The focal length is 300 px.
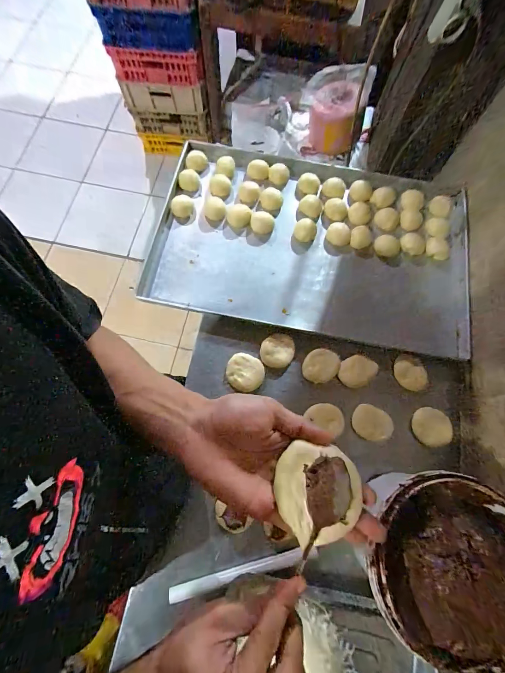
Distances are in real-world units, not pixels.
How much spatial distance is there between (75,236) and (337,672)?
190.9 cm

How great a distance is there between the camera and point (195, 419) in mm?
254

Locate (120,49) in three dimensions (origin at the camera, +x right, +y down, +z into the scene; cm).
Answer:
(-57.4, -124.3, 131.4)

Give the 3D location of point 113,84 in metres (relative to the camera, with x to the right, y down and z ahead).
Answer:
(-0.873, -1.588, 1.906)

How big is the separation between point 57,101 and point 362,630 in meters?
3.05

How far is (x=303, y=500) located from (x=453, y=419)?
1.669ft

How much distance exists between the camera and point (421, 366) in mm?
625

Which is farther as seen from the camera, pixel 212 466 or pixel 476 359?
pixel 476 359

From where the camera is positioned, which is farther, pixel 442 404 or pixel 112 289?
pixel 112 289

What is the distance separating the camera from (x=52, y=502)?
19.9cm

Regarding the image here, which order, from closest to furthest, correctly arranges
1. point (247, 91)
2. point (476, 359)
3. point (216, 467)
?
point (216, 467) → point (476, 359) → point (247, 91)

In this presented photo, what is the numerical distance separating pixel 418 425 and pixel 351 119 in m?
0.93

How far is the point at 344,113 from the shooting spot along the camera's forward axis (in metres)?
0.94

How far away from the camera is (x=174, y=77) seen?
1.41 m

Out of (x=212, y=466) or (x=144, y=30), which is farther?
(x=144, y=30)

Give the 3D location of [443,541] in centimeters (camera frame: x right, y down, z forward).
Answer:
(25.9, 27.8, 41.2)

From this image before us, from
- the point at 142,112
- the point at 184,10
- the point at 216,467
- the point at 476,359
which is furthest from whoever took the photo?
the point at 142,112

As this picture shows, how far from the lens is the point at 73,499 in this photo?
22.2 centimetres

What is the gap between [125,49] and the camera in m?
1.31

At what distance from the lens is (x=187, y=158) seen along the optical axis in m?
0.77

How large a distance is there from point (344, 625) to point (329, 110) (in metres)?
1.29

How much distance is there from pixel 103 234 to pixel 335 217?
1.38 m

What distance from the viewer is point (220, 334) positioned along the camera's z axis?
65.2 cm
